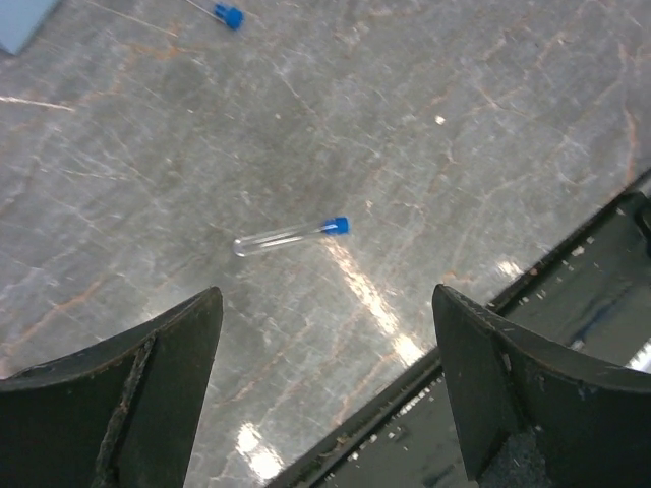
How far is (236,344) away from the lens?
0.282 metres

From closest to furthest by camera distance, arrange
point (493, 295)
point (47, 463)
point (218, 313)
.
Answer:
point (47, 463), point (218, 313), point (493, 295)

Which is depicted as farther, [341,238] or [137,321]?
[341,238]

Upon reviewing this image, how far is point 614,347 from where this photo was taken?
0.357 m

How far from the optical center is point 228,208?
28.7cm

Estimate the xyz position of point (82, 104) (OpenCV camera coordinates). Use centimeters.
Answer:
(-16.9, -9.6, 26.9)

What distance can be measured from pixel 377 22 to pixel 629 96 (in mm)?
264

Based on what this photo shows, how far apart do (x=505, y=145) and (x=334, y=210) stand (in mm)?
168

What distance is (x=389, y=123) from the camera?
32.3 centimetres

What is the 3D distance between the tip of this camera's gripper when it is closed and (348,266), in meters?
0.157

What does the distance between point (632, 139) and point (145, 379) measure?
0.467 meters

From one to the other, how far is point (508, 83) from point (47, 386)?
15.49 inches

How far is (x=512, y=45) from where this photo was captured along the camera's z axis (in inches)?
14.13

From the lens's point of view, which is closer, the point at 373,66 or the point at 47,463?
the point at 47,463

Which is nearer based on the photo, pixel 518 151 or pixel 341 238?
pixel 341 238

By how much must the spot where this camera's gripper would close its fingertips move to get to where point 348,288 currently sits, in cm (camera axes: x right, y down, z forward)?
(1.5, 1.4, 15.5)

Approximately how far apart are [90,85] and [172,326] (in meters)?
0.246

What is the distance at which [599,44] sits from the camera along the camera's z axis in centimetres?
38.4

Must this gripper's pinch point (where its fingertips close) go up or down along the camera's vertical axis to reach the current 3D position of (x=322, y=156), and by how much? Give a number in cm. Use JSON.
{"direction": "up", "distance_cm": 8.7}

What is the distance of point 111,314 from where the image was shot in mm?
264

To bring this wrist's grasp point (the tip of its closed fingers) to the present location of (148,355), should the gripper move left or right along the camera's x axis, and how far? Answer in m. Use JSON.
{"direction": "left", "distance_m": 0.040}

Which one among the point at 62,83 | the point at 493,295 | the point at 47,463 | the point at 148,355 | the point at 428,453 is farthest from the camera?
the point at 493,295

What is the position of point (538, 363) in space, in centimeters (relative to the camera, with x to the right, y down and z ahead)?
(4.1, 2.3, 7.8)

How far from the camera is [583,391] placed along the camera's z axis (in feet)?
0.200

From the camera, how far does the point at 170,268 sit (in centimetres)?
27.5

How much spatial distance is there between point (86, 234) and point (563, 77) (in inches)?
16.63

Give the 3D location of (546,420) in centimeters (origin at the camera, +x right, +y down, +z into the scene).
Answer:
(3.9, 3.2, 7.1)
